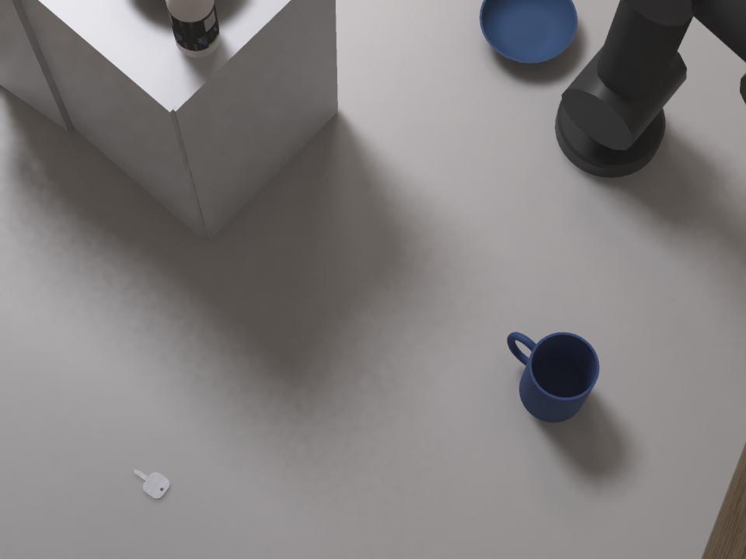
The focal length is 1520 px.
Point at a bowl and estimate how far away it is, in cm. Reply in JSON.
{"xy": [528, 28], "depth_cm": 200.9}
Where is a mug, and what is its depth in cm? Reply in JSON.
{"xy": [556, 373], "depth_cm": 185.7}
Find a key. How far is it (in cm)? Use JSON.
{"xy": [154, 484], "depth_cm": 180.8}
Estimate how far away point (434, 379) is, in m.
1.857
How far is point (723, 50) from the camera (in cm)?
200.6
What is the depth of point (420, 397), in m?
1.849
